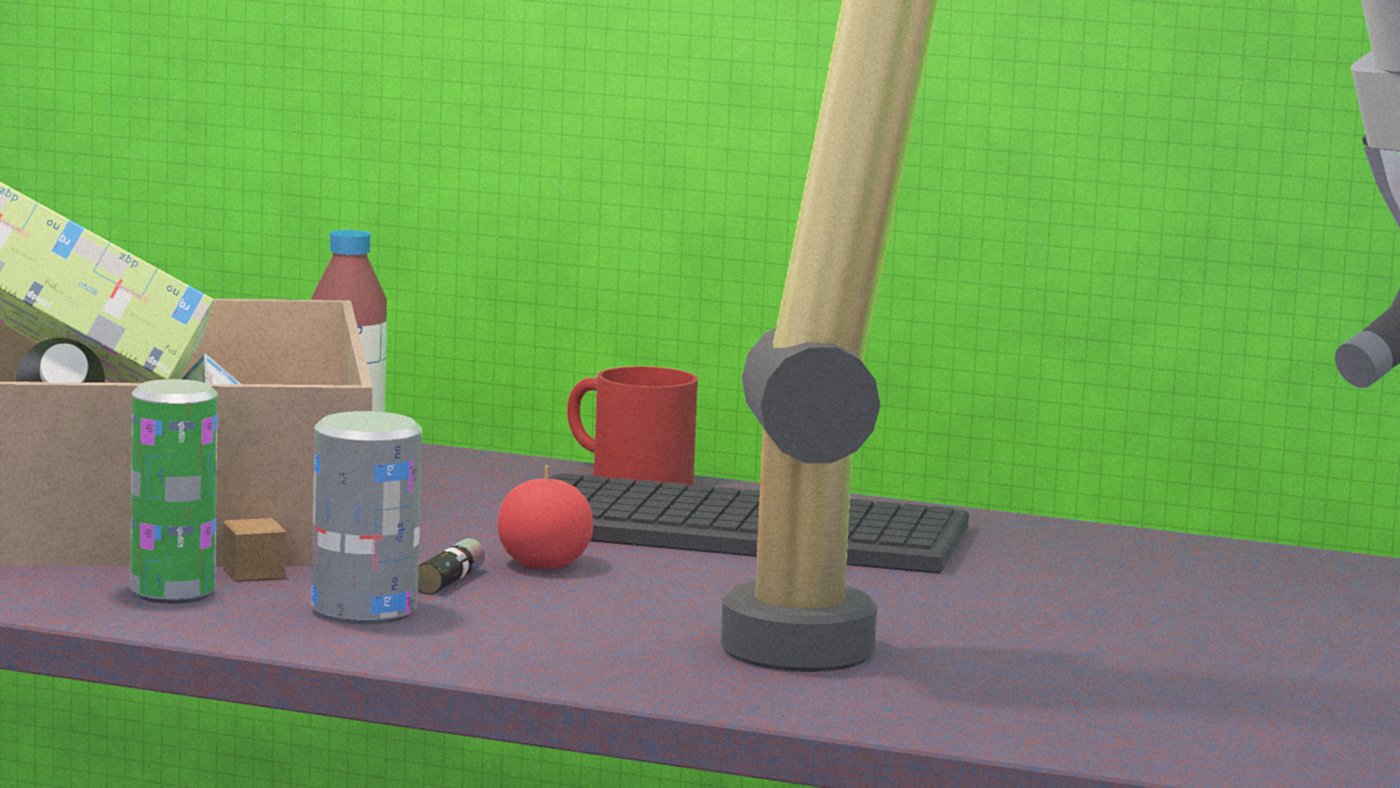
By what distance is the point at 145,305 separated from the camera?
92.68 inches

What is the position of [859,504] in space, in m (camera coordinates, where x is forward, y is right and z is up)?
(2.516, 0.111, -0.077)

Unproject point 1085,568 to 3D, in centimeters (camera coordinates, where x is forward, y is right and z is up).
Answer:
(243.6, 26.0, -11.8)

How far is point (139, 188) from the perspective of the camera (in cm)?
299.1

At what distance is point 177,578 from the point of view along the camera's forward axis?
2.252m

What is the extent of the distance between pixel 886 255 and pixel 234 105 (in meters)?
0.562

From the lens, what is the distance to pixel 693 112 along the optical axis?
2.823 metres

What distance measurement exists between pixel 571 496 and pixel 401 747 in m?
0.708

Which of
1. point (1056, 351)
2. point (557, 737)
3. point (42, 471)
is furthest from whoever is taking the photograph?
point (1056, 351)

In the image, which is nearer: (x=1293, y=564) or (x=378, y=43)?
(x=1293, y=564)

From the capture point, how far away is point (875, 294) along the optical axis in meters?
2.158

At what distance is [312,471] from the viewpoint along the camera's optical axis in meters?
2.347

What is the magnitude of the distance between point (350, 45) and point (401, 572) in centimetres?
78.6

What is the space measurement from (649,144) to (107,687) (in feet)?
2.277

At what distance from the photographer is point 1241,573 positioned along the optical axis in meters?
2.440

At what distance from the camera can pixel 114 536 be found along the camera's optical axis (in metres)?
2.337

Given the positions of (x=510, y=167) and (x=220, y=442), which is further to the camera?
(x=510, y=167)
